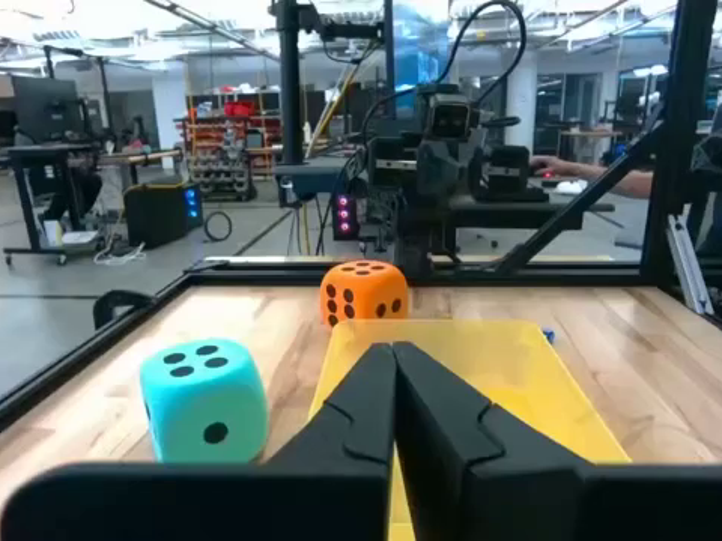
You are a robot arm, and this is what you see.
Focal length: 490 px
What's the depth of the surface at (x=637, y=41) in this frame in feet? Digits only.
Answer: 15.7
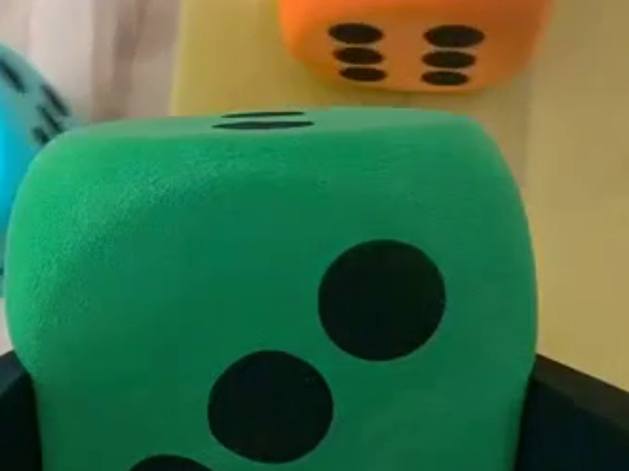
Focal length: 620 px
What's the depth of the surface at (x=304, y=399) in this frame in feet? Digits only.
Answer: 0.3
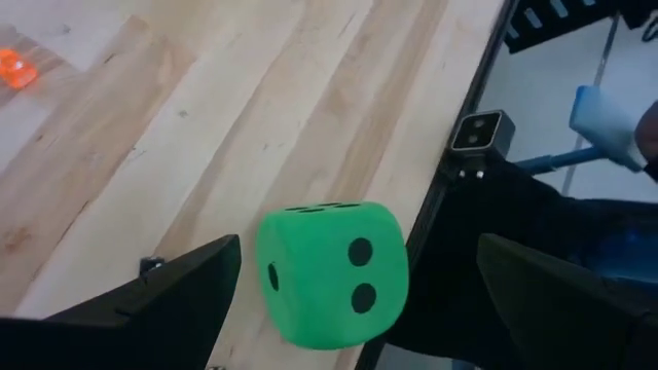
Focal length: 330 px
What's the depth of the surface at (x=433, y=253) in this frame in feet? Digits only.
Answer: 1.2
